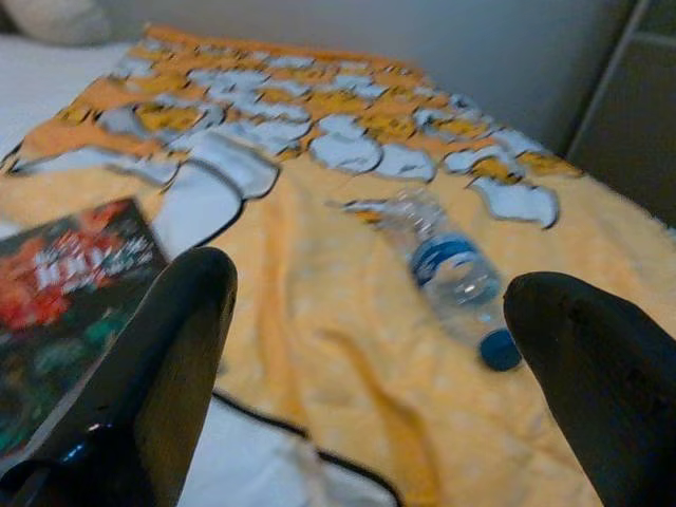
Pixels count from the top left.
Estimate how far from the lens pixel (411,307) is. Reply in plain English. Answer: Approximately 31.9 cm.
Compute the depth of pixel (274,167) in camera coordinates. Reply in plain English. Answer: It's 40.3 cm away.
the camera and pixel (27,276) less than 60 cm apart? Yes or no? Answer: yes
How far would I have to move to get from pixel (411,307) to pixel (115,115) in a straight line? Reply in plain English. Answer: That's roughly 53.9 cm.
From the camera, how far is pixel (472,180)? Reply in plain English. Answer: Depth: 57.4 cm.
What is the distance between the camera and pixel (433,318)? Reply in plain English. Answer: Roughly 31.9 cm.
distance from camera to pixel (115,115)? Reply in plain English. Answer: I'd say 61.9 cm.
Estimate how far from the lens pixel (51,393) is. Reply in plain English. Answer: 24.3 cm, roughly.
